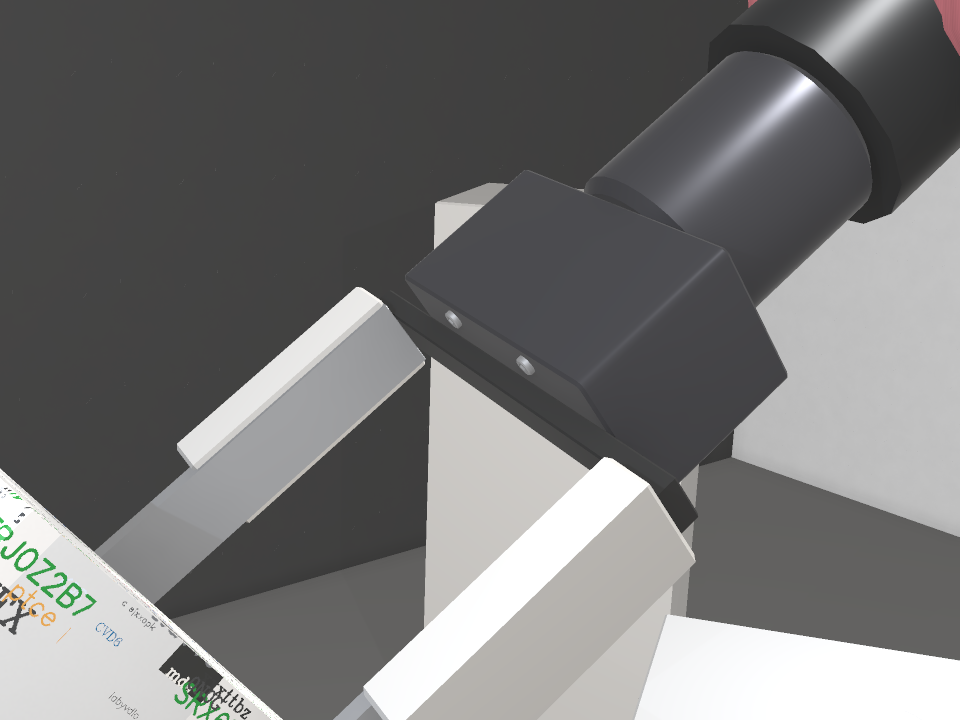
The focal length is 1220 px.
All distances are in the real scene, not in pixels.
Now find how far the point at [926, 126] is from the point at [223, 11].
104.7 inches
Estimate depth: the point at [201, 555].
13.1 inches
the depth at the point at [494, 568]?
9.6 inches
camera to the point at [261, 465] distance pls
13.1 inches
